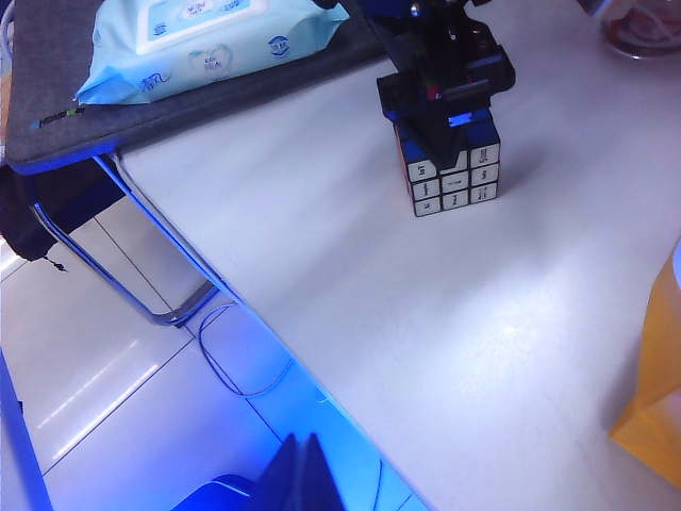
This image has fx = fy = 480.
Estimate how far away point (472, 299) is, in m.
0.302
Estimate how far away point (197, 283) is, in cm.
129.3
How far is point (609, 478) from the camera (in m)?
0.241
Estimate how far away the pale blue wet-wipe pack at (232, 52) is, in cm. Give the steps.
Real span ≈ 18.9 cm
Endpoints: (94, 52), (316, 52)
Apparent span = 316 - 94 = 222 px
Depth = focal length · real span / apparent span = 480 · 18.9 / 222 = 40.9 cm
